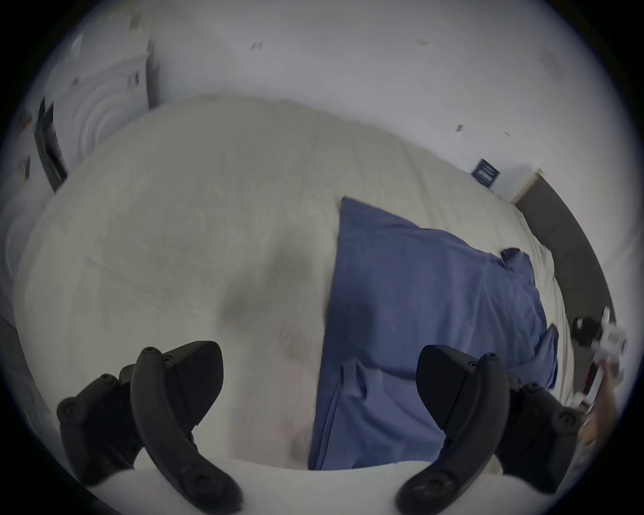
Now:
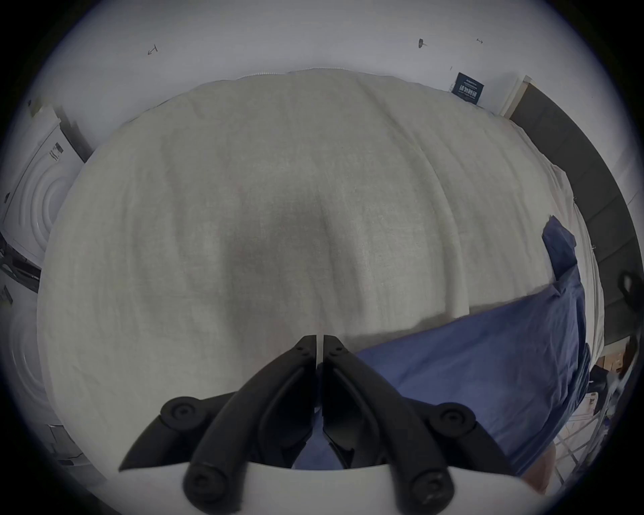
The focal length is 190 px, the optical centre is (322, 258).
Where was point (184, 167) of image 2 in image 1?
[285, 160]
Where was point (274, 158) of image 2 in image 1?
[351, 183]
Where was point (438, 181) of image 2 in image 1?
[443, 230]
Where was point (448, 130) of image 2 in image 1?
[458, 203]
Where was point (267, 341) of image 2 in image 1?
[340, 274]
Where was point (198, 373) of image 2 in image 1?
[280, 283]
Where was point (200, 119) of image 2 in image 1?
[291, 131]
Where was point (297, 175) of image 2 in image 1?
[365, 198]
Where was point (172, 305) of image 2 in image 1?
[270, 236]
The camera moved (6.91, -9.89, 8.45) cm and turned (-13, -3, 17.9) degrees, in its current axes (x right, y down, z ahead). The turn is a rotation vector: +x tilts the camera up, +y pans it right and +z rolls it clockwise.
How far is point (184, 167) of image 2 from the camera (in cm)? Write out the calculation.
Match in image 1: (285, 160)
Lens distortion: too large to triangulate
Estimated depth: about 19.6 cm
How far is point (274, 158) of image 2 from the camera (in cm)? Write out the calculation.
Match in image 1: (351, 183)
Lens distortion: too large to triangulate
Estimated depth: about 19.8 cm
